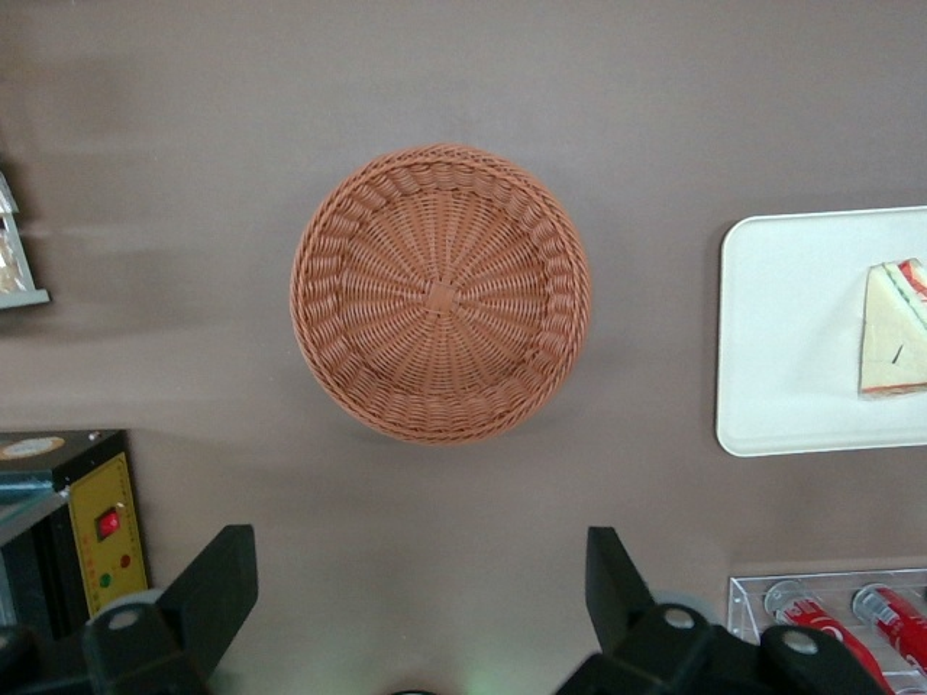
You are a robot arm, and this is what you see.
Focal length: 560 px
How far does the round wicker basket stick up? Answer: about 2.3 in
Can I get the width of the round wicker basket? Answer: about 11.4 in
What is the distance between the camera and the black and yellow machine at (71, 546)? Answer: about 20.9 in
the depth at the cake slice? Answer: about 22.8 in
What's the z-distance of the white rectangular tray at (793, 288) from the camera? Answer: about 23.6 in
